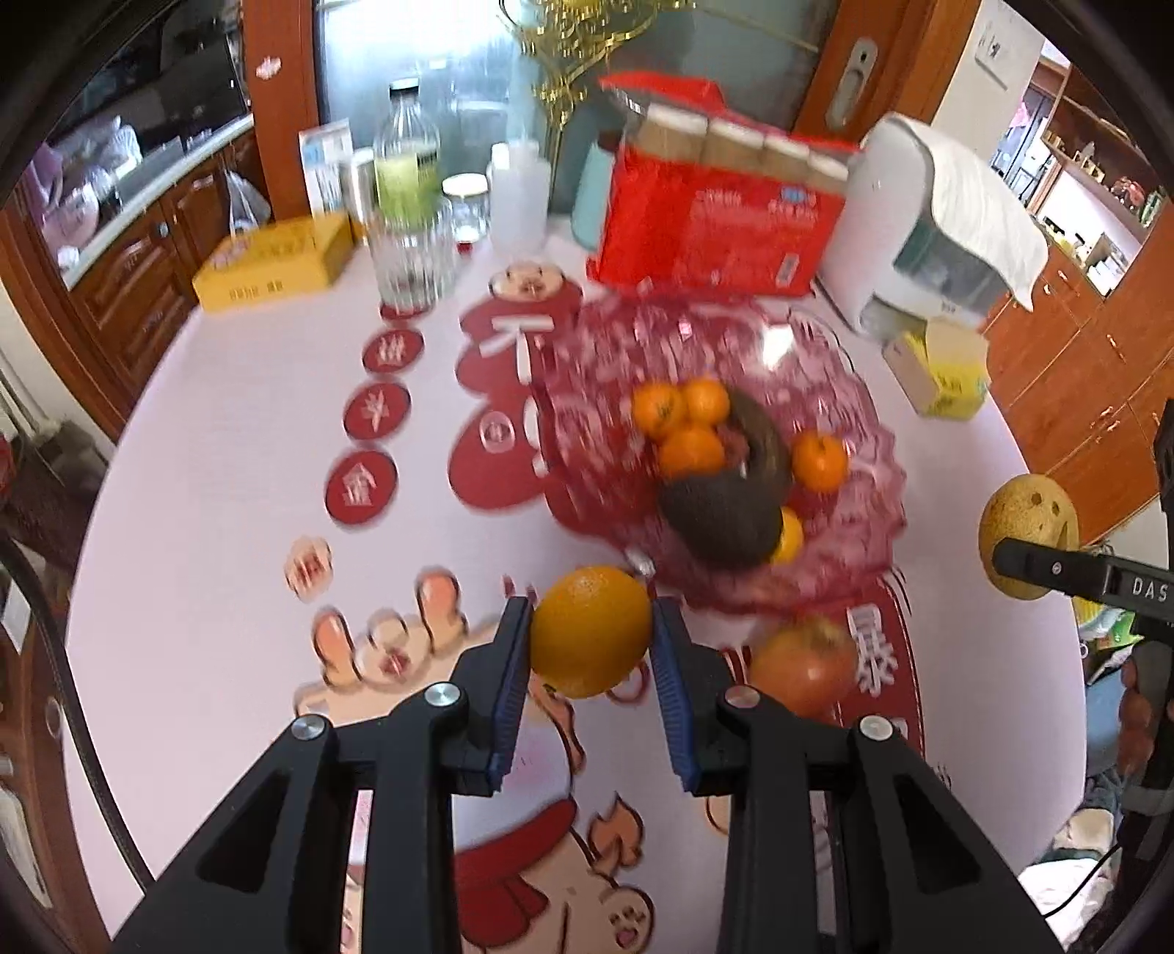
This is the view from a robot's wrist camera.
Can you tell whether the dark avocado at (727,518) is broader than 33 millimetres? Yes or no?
yes
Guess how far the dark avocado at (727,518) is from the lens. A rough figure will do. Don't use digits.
two hundred thirty-three millimetres
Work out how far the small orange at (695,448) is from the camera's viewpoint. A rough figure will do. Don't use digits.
two hundred ninety-one millimetres
